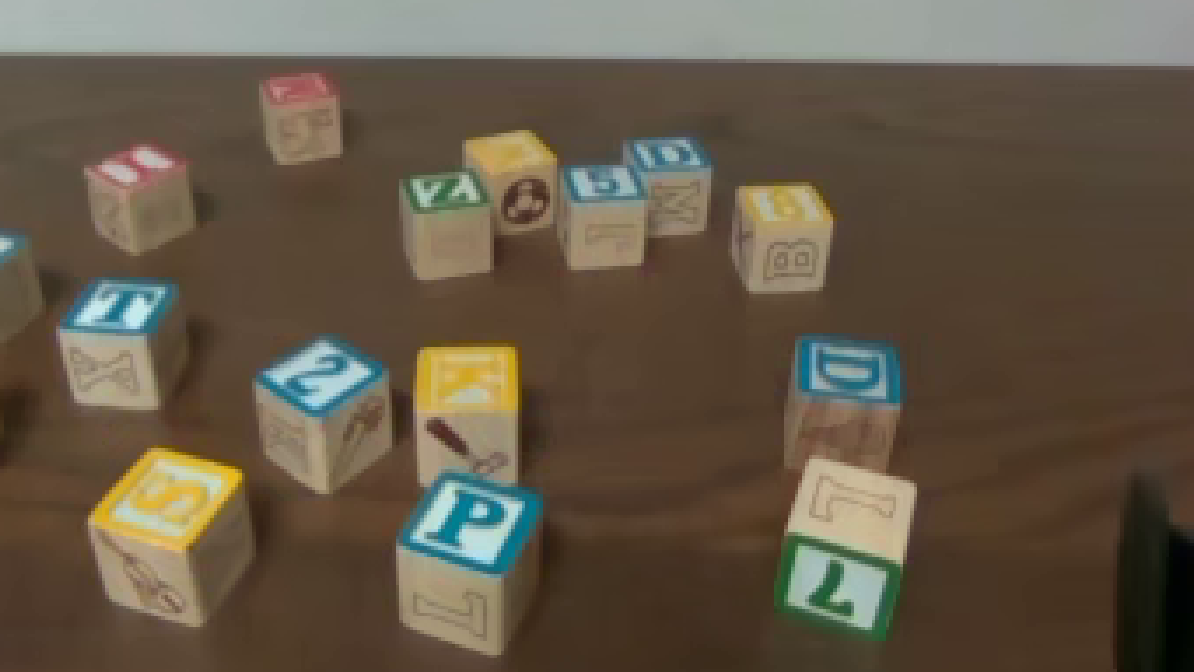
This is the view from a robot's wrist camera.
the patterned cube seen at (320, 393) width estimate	4 cm
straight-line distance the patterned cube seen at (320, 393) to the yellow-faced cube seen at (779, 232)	19 cm
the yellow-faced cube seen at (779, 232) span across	4 cm
